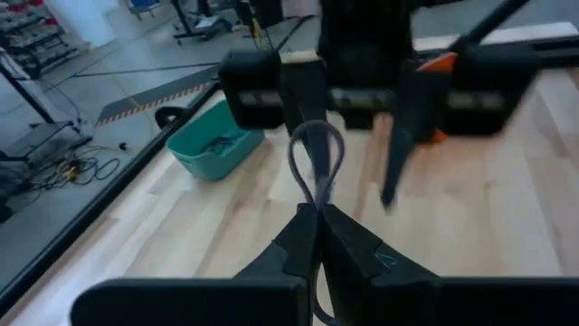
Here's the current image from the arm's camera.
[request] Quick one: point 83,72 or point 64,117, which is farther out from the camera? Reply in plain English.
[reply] Farther: point 83,72
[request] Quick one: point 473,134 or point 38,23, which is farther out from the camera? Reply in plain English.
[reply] Farther: point 38,23
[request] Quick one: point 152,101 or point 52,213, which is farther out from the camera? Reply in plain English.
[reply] Farther: point 152,101
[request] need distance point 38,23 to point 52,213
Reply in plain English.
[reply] Roughly 4.69 m in a straight line.
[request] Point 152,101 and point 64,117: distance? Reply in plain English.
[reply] Somewhere around 0.97 m.
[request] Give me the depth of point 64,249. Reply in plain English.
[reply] 0.42 m or so.
